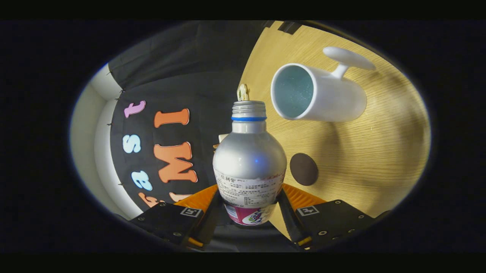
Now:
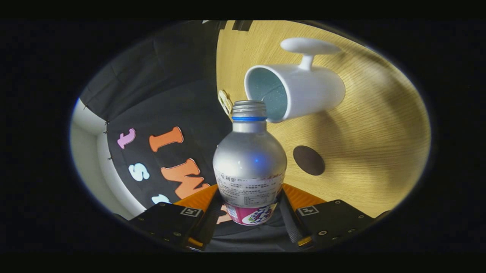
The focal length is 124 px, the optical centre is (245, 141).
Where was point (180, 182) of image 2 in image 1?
[167, 163]
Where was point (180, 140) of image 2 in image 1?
[185, 122]
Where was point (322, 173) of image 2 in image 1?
[311, 185]
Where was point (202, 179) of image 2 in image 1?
[190, 165]
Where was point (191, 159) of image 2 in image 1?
[188, 143]
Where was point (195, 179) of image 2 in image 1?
[183, 164]
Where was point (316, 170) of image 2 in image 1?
[306, 180]
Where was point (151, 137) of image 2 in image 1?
[158, 113]
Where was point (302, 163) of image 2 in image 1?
[296, 171]
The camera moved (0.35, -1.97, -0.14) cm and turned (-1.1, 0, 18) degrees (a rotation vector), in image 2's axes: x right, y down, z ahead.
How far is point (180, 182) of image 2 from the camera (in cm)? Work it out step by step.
In image 1: (167, 163)
Lens distortion: too large to triangulate
Depth by eye ~ 62.5 cm
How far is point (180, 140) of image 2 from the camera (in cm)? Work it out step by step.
In image 1: (185, 122)
Lens distortion: too large to triangulate
Depth by eye ~ 62.8 cm
